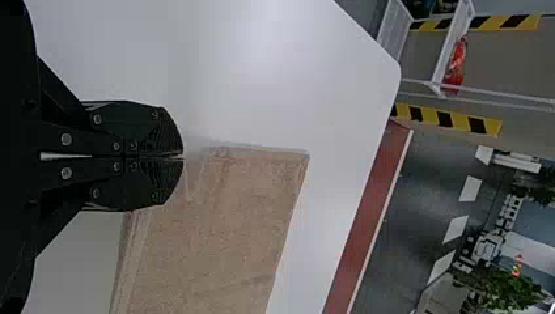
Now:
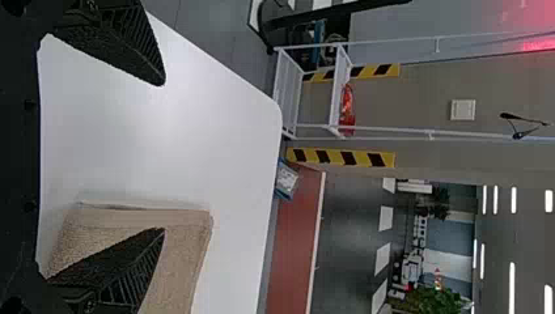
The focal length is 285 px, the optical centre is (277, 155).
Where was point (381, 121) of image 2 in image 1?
[495, 83]
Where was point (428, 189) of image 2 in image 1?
[535, 167]
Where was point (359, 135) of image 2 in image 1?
[464, 96]
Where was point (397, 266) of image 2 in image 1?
[470, 240]
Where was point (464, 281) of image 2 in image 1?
[550, 276]
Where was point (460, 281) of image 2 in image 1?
[545, 275]
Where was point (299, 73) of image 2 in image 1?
[407, 21]
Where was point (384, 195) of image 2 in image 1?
[474, 165]
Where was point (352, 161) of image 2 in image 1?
[448, 123]
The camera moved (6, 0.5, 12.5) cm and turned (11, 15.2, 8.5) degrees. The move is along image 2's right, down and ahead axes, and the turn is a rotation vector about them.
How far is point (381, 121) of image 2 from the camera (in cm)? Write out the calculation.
Same point in image 1: (495, 83)
Lens distortion: small
Corrected for the turn = (495, 83) rotated by (-11, -15.2, -8.5) degrees = (382, 124)
Parallax in y = 124 - 121 = 3 px, too small to triangulate
Depth ≈ 188.8 cm
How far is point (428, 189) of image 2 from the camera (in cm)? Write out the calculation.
Same point in image 1: (535, 167)
Lens distortion: small
Corrected for the turn = (535, 167) rotated by (-11, -15.2, -8.5) degrees = (427, 189)
Parallax in x = 427 - 428 = -1 px, too small to triangulate
Depth ≈ 807.8 cm
